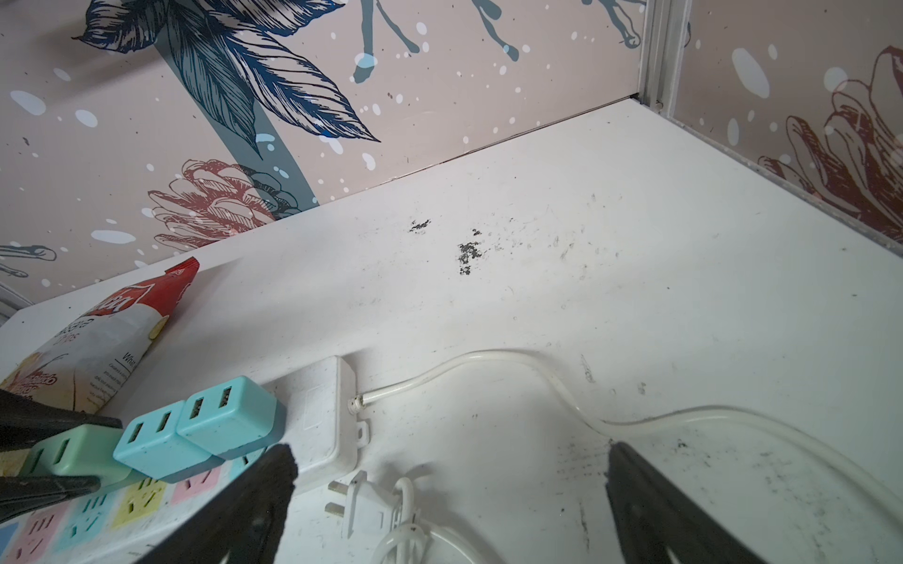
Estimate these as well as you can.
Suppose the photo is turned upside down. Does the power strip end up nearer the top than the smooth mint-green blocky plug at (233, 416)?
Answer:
yes
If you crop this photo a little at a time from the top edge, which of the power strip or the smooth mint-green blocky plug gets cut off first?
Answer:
the smooth mint-green blocky plug
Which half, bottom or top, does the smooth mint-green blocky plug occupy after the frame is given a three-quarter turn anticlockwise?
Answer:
top
